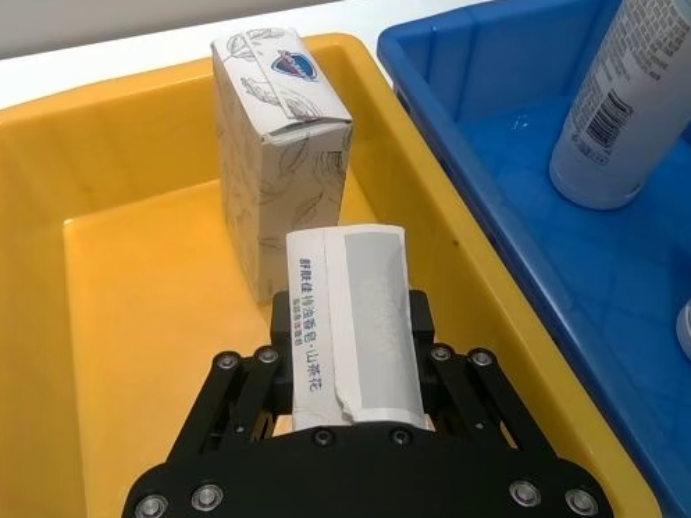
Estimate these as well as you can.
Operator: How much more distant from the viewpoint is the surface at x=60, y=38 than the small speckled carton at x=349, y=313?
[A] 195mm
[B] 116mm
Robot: [A] 195mm
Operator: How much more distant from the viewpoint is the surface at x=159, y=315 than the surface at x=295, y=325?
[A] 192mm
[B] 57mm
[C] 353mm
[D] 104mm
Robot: [D] 104mm
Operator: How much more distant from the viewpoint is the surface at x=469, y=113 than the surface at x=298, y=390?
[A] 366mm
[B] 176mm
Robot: [B] 176mm
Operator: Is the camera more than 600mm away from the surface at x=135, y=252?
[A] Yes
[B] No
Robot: [B] No
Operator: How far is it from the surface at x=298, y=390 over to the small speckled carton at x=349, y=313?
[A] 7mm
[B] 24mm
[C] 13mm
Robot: [B] 24mm
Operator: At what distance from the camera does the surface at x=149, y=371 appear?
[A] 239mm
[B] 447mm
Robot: [A] 239mm
